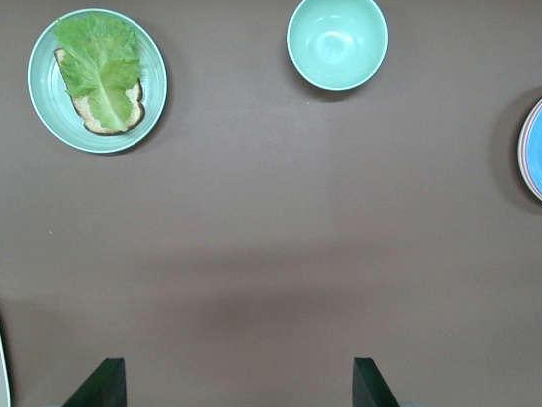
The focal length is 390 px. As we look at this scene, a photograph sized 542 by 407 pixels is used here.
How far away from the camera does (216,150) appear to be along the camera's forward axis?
0.583 meters

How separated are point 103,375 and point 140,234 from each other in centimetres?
48.6

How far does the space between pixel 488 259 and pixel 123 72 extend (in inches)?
24.43

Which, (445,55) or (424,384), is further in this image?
(424,384)

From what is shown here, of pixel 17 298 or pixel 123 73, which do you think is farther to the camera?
pixel 17 298

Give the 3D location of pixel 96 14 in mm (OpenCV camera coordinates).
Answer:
(-245, -264, 544)

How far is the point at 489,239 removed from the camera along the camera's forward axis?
1.985 feet

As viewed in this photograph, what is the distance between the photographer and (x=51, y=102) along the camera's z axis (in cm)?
56.1

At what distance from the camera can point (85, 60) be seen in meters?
0.540

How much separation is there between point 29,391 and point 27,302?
154 millimetres

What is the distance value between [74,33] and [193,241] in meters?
0.336

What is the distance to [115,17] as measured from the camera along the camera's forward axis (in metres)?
0.545

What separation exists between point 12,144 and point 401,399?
0.737m

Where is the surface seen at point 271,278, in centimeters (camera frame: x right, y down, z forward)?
(0.1, 11.8, 60.2)

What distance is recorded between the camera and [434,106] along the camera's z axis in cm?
58.5

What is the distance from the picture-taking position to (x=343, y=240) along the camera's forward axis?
59.9cm

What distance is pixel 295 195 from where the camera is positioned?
1.938ft

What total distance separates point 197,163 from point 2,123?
30.0cm

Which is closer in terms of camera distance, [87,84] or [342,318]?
[87,84]

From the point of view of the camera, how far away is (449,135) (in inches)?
23.20

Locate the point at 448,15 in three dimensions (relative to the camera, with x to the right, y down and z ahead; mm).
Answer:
(258, -272, 573)
